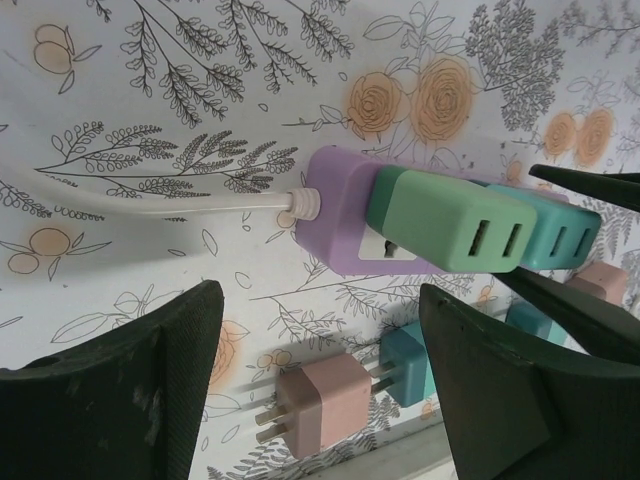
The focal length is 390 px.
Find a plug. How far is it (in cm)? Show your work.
Pixel: (565, 230)
Opposite edges: (525, 265), (546, 197)
Size in pixels = sqrt((546 - 525)^2 + (265 - 197)^2) = 71 px
Physical size ≈ 2.7 cm
Distance = focal length * physical size / size in pixels = 390 * 2.7 / 71 = 14.8 cm
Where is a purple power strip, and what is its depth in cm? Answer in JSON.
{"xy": [343, 174], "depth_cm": 14.8}
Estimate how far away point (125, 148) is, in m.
0.14
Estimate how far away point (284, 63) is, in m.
0.15
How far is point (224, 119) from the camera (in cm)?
14.8
